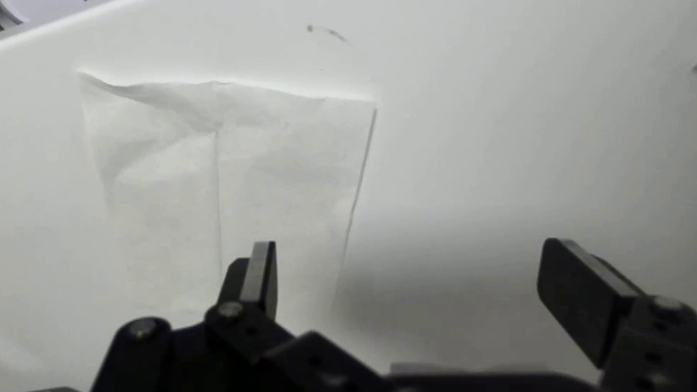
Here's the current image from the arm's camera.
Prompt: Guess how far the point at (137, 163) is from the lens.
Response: ~27.4 cm

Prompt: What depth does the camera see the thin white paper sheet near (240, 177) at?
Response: ~28.3 cm

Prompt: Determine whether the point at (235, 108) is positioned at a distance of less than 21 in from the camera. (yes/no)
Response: Yes

